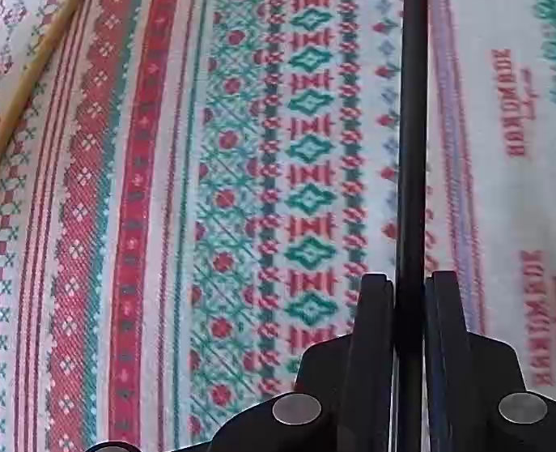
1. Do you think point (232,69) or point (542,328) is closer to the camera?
point (542,328)
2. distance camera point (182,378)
19.2 centimetres
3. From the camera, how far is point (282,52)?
21.4 centimetres
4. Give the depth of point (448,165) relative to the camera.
18.1 centimetres
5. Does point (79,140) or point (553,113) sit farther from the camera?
point (79,140)
